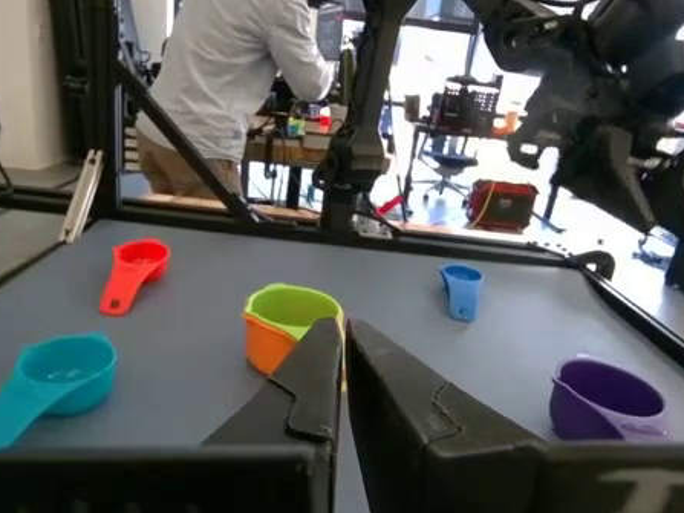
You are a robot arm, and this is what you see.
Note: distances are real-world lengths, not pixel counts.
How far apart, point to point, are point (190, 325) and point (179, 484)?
487 millimetres
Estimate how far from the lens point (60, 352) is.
370 millimetres
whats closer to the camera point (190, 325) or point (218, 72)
Point (190, 325)
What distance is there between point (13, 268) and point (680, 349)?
787 millimetres
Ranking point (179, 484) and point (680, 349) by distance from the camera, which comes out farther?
Point (680, 349)
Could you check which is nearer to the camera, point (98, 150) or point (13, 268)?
Point (13, 268)
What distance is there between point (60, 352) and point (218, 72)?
967 millimetres
